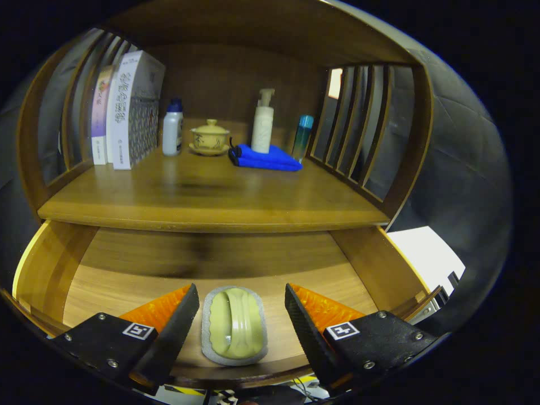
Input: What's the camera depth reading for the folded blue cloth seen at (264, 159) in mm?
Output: 353
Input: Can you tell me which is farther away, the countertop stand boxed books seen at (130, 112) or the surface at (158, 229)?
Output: countertop stand boxed books seen at (130, 112)
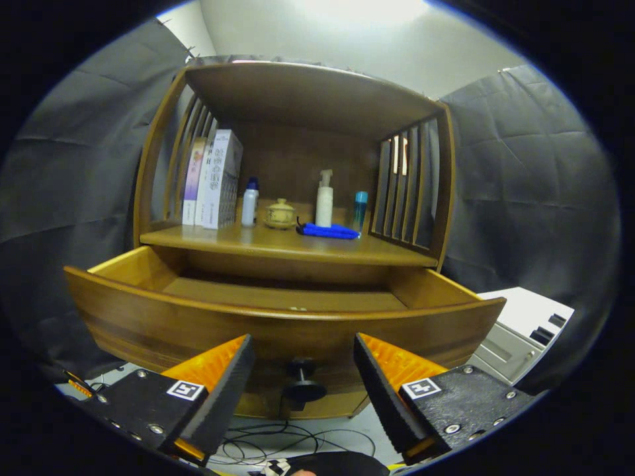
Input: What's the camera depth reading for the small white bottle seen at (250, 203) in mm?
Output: 501
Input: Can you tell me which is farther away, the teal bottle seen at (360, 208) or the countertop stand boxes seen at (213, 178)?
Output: teal bottle
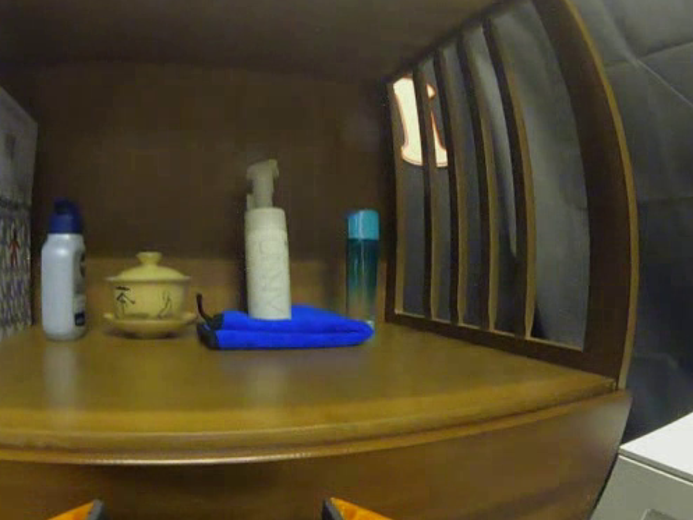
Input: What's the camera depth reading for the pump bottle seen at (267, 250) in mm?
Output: 448
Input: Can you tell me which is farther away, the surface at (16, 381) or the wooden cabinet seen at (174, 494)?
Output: surface at (16, 381)
